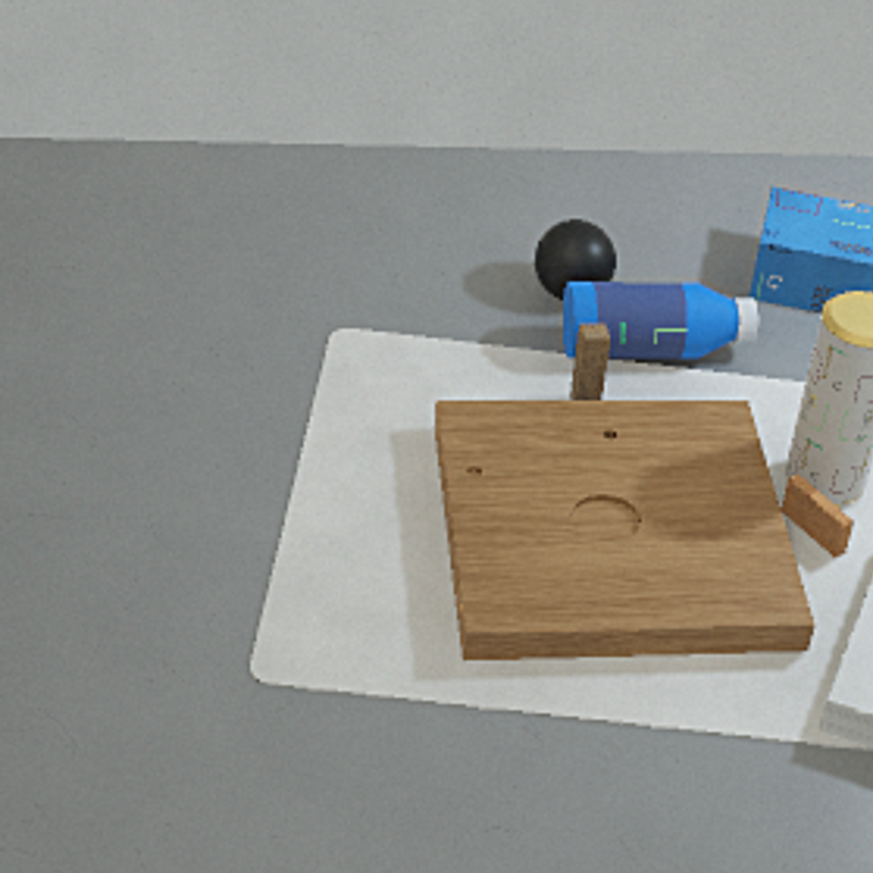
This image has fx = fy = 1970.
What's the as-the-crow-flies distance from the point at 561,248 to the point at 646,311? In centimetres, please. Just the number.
8
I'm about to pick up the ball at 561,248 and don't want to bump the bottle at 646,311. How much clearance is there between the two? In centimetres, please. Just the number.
1
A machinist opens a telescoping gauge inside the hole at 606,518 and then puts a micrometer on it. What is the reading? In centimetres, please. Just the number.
4
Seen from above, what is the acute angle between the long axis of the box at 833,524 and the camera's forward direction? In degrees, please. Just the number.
38
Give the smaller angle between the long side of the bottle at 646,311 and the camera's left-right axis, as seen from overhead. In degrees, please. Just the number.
5
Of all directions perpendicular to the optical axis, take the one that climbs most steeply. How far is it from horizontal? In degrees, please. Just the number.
49
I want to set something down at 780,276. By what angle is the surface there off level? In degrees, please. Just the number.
90
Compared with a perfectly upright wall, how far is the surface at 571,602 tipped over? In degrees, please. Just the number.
90
